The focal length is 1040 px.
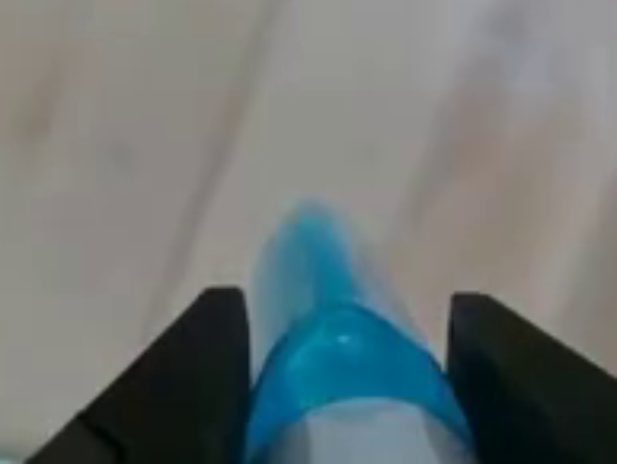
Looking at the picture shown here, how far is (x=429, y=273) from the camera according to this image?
0.256 m

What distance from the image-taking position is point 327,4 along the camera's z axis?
0.787 ft

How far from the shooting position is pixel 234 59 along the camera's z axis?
242 millimetres

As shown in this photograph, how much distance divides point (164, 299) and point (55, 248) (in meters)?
0.029

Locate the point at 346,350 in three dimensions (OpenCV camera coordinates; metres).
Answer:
(0.003, 0.010, 0.094)

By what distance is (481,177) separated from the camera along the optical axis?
0.251 meters

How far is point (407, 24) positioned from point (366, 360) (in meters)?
0.162

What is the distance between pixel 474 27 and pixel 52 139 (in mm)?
103

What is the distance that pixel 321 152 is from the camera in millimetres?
248

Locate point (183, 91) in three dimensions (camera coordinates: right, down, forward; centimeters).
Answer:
(-3.0, -3.3, 24.3)

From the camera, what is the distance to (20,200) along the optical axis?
24.7 cm

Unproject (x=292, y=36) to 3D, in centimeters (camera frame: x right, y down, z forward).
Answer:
(-0.4, -4.6, 24.1)

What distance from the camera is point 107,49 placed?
0.788 ft

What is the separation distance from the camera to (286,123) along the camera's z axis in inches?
9.68

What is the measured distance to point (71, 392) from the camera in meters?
0.259

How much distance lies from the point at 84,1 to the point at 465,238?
0.350 feet
